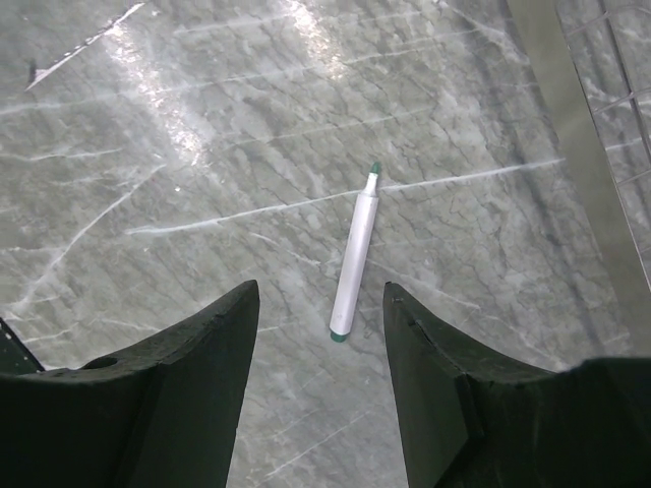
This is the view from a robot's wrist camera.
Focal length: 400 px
- depth at the uncapped green-tipped pen located at [355, 254]: 0.240 meters
- the surface at [157, 363] camera distance: 0.074 meters
- the uncapped green-tipped pen located at [355, 254]–the surface at [300, 27] distance: 0.131 meters
